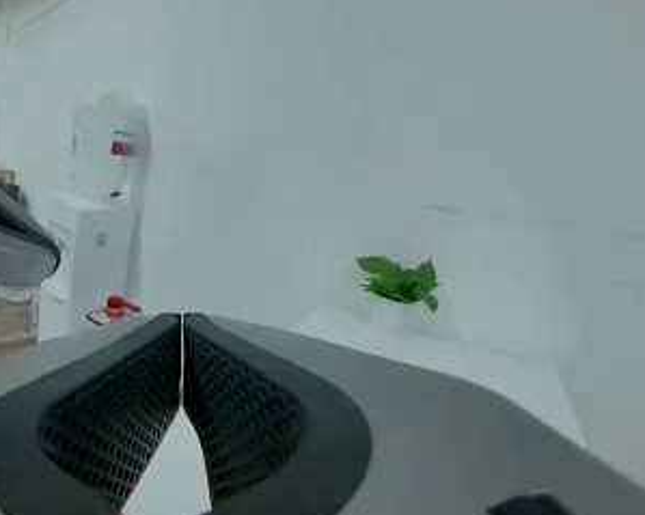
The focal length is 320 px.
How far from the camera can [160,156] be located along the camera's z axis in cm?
112.4

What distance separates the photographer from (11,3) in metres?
1.518

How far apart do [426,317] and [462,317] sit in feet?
0.293

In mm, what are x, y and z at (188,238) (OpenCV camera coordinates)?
(-475, -54, 1128)

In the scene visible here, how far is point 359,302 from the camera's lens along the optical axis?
0.954m

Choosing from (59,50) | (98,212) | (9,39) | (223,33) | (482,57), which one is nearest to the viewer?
(482,57)

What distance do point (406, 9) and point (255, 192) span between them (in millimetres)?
704

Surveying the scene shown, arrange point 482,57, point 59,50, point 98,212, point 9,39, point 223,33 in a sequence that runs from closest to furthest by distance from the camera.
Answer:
point 482,57, point 223,33, point 98,212, point 59,50, point 9,39

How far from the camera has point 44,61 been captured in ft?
4.497

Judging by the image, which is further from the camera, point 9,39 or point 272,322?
point 9,39

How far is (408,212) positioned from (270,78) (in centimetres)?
57.5

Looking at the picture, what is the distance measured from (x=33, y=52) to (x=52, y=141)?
954 mm

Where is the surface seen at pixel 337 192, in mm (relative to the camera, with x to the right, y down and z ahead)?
(46, -176, 928)

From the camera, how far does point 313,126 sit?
2.999 feet

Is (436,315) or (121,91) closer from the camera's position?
(436,315)

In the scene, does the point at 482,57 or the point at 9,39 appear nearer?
the point at 482,57

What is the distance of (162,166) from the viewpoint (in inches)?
44.31

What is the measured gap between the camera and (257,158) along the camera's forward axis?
3.243 feet

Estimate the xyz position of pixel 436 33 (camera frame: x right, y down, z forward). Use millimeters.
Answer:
(346, -549, 760)

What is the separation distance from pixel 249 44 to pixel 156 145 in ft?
1.837

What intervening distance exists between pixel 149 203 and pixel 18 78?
206.1 centimetres

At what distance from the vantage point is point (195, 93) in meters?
1.024

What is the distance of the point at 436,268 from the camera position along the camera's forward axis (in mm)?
877
